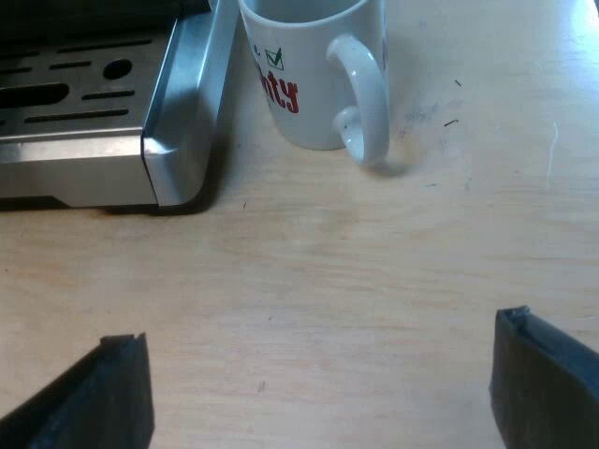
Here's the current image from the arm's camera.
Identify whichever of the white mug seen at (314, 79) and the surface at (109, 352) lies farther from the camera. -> white mug seen at (314, 79)
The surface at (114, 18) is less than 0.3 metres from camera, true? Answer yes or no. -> No.
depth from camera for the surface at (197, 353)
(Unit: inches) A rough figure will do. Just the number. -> 12
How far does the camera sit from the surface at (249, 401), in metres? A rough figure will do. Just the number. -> 0.28
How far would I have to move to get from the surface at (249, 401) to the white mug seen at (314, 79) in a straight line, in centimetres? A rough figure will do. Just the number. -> 18
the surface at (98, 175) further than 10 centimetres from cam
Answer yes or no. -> Yes.
